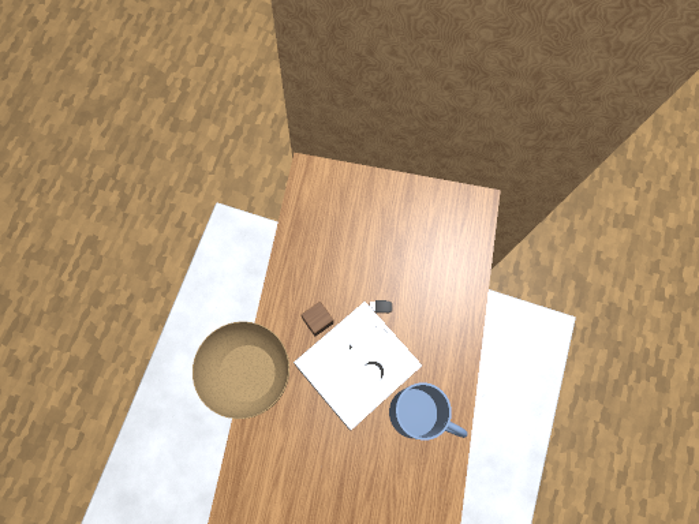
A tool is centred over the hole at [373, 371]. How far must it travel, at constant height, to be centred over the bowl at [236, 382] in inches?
7 inches
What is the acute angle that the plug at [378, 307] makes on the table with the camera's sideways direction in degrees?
2°
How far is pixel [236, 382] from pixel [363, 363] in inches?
8 inches
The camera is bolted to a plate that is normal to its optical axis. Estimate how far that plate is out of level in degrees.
16°
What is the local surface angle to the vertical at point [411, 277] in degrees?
90°
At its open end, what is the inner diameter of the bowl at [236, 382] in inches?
5 inches
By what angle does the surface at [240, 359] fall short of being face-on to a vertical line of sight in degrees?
0°
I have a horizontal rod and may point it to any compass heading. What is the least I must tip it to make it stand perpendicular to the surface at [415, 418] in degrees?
90°
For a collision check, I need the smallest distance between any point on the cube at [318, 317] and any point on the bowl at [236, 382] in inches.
2 inches
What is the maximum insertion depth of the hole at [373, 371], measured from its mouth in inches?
2 inches
